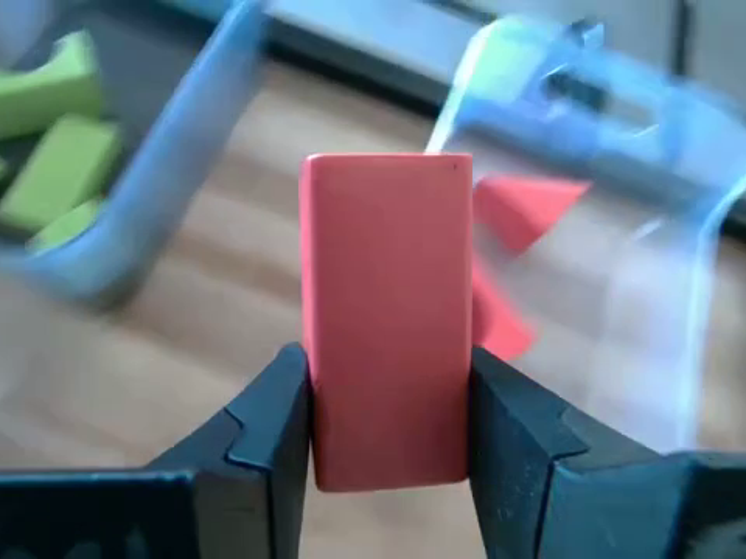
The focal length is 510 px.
Taking the light green block at (62,177) as reference, the red block at (383,202) appears on the right side in the photo.
the red block at (383,202) is the destination; in depth from the camera, the light green block at (62,177) goes closer
